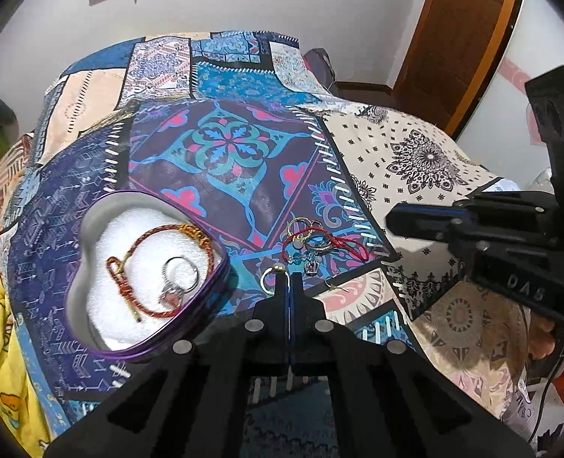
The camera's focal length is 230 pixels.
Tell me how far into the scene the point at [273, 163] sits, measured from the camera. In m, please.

That's 0.192 metres.

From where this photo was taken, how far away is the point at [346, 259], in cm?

The camera is 16.6 centimetres from the point at [346, 259].

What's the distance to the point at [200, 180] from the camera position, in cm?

17.3 centimetres.

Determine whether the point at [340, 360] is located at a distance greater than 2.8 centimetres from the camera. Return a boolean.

true

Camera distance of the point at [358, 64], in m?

Close to 1.469 metres.

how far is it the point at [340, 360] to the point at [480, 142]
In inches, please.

Just about 48.8 inches.

